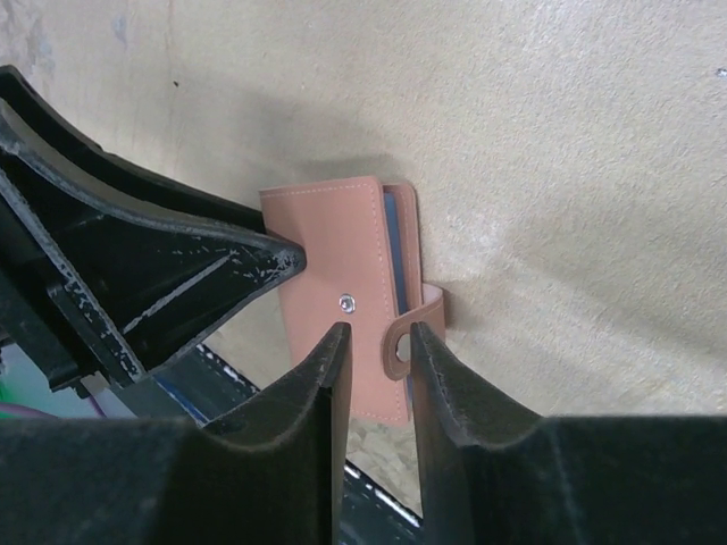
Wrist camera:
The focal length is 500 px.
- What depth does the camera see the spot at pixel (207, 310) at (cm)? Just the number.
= 20.3
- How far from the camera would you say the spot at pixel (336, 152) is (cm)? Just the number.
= 21.2
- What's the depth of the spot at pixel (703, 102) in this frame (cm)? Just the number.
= 12.6
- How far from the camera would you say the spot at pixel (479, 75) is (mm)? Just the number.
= 163
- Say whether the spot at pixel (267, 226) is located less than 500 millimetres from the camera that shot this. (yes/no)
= Yes.
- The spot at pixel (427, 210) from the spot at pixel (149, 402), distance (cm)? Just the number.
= 32.4
